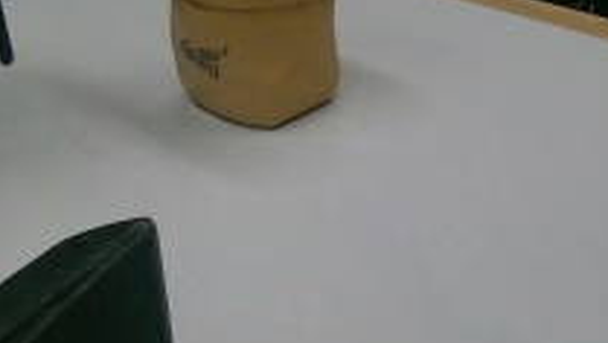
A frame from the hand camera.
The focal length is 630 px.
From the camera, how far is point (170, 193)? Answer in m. approx. 0.276 m
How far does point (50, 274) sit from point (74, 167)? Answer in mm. approx. 235 mm
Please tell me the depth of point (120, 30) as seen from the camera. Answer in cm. approx. 44.1 cm
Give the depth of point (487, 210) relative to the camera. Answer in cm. approx. 24.7 cm
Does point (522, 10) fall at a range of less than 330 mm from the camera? no
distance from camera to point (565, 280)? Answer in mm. approx. 209 mm
